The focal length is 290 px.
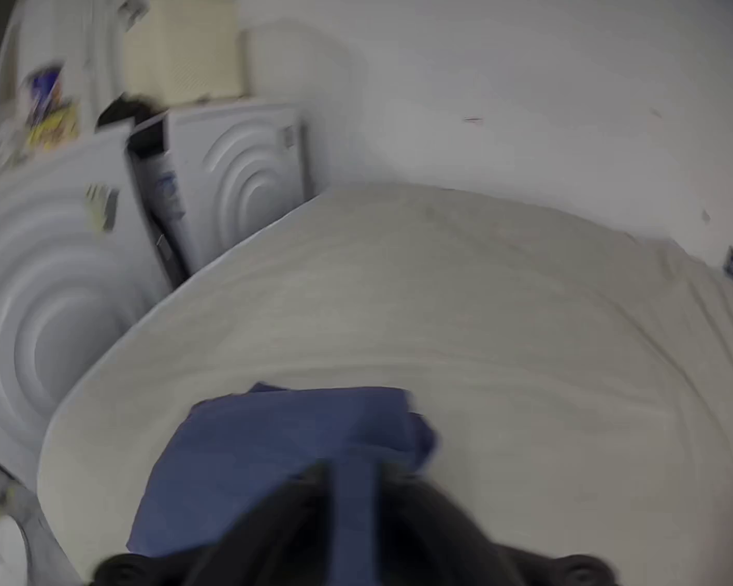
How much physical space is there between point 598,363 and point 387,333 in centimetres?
28.9

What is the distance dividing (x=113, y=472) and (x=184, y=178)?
2.011ft

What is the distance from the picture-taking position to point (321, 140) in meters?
1.134

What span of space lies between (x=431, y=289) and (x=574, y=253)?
1.343ft

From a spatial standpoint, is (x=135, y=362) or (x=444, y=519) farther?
(x=135, y=362)

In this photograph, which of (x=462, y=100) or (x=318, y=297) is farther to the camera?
(x=462, y=100)

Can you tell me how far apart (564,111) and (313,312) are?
1.004 metres

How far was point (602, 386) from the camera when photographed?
274 millimetres

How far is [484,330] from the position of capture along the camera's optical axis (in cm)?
36.2

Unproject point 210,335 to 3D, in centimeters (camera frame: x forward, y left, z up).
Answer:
(36.8, 21.5, -5.4)

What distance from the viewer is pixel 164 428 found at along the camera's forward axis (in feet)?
0.795

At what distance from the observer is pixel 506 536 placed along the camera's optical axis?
0.162 m

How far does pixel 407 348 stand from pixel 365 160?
973 millimetres

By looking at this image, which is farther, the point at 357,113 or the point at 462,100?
the point at 357,113

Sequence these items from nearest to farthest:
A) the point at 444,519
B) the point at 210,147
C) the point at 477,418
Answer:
the point at 444,519 → the point at 477,418 → the point at 210,147

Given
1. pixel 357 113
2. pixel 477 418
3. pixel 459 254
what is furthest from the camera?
pixel 357 113

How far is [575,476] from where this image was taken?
0.635 feet

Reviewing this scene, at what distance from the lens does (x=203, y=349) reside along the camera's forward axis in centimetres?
34.4

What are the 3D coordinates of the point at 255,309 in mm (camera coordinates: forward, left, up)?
(412, 163, -22)

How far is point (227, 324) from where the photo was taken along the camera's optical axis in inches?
15.20

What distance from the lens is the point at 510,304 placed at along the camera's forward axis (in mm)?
409

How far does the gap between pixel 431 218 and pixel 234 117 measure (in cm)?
57.1

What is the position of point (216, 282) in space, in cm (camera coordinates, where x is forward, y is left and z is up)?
(48.3, 26.7, 2.4)
